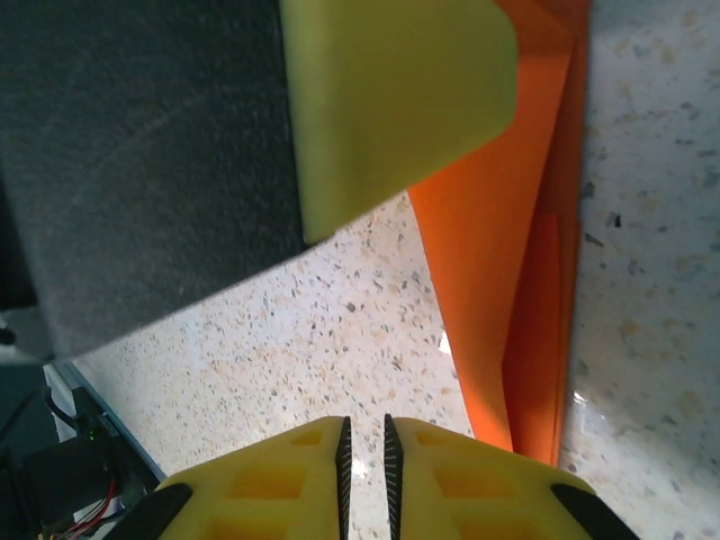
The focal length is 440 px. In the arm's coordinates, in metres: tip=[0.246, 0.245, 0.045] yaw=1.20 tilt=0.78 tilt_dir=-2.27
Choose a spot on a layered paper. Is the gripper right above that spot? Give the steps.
Layered paper: at (506, 281)
Where the gripper would land: (462, 378)
Gap right in the picture: about 0.011 m
Gap up in the picture: about 0.029 m
Picture right, in the arm's axes = (cos(yaw), sin(yaw)) = (cos(1.20), sin(1.20)) = (0.362, 0.932)
Picture up, in the arm's axes = (-sin(yaw), cos(yaw)) = (-0.932, 0.362)
Move = gap right * picture right + gap up * picture up = 0.011 * (0.362, 0.932) + 0.029 * (-0.932, 0.362) = (-0.023, 0.021) m
Target = tip + move = (0.246, 0.245) + (-0.023, 0.021) = (0.223, 0.266) m
Length of the move = sqrt((-0.023)^2 + 0.021^2) = 0.031 m
Lined up (within 0.02 m)? 0.031 >= 0.02, so no
